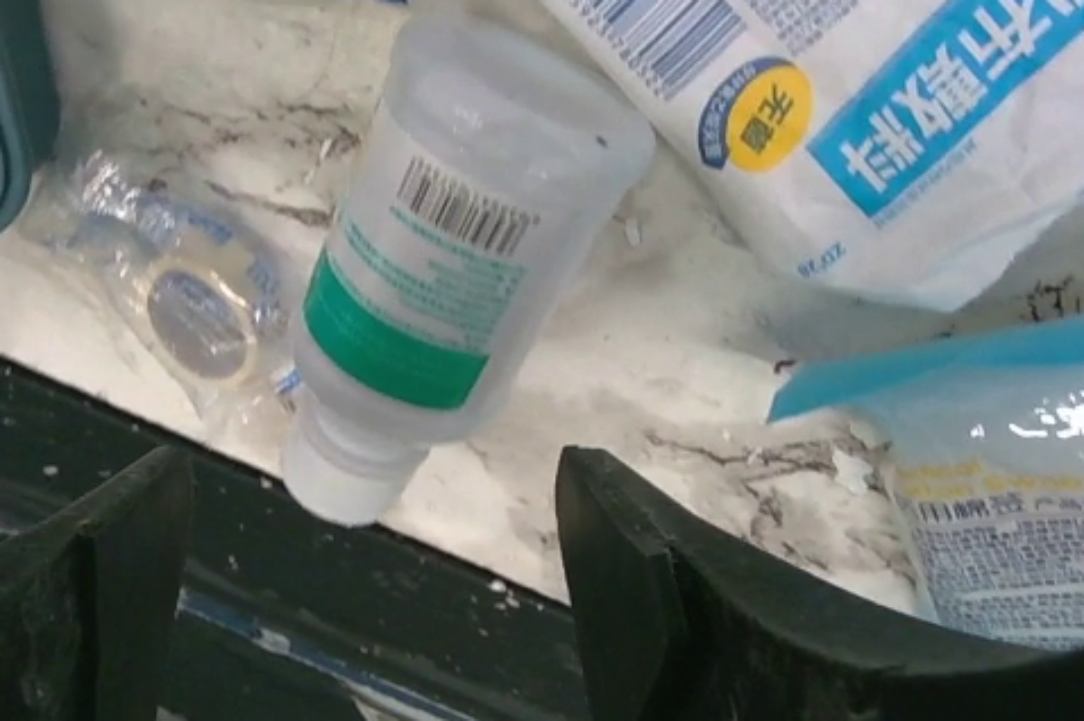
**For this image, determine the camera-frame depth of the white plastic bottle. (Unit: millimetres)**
128

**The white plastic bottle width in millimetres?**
38

